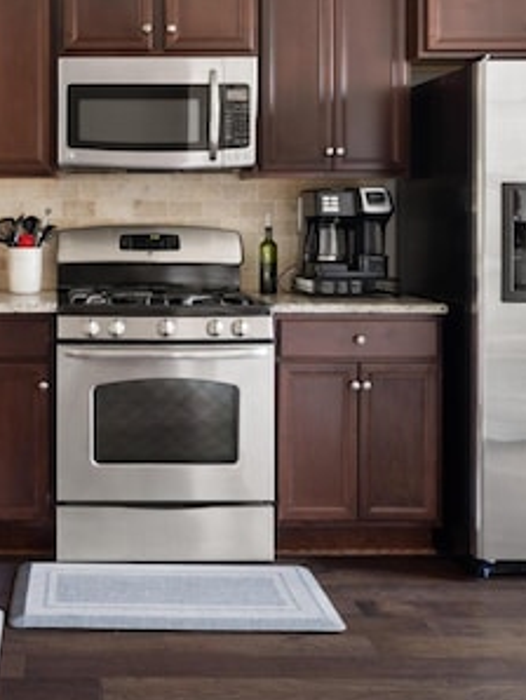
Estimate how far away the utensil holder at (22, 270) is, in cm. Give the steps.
Opposite edges: (25, 246), (25, 295)
True size ≈ 19.0 cm
Size in pixels = 295 - 246 = 49 px
Focal length ≈ 950 px
Depth = focal length · true size / size in pixels = 950 · 19.0 / 49 = 368.4 cm
